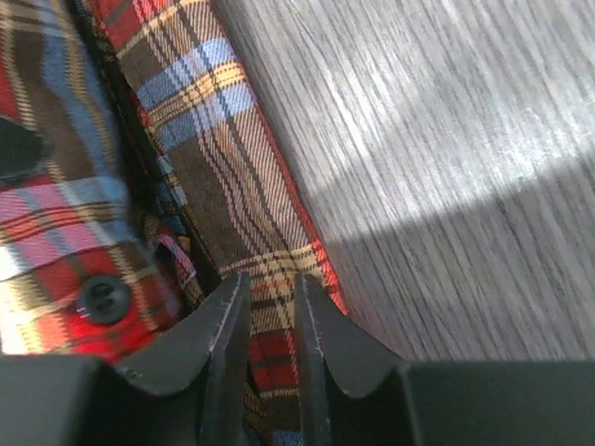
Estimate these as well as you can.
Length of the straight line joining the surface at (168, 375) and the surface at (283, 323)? It's about 2.9 inches.
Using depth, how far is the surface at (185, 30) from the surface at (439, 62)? About 2.9 inches, straight-line.
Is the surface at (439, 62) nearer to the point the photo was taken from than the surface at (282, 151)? Yes.
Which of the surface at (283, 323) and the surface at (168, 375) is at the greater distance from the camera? the surface at (283, 323)
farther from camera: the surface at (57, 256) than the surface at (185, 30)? No.
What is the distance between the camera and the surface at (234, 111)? 5.4 inches from the camera.
